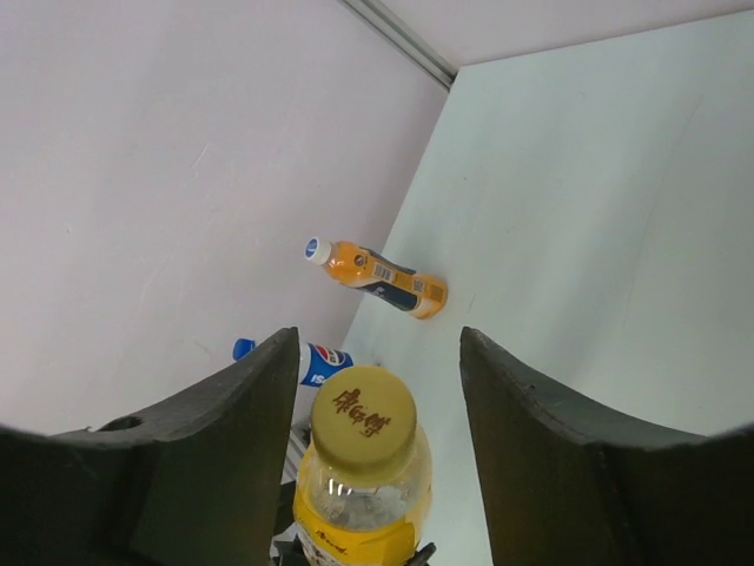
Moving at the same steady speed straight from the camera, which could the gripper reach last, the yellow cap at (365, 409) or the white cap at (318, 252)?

the white cap

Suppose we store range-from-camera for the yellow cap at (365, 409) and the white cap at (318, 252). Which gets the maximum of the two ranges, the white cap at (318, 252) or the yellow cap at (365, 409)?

the white cap

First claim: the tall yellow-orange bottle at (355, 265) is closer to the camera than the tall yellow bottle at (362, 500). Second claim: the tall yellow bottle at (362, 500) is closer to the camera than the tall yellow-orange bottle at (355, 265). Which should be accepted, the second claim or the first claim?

the second claim

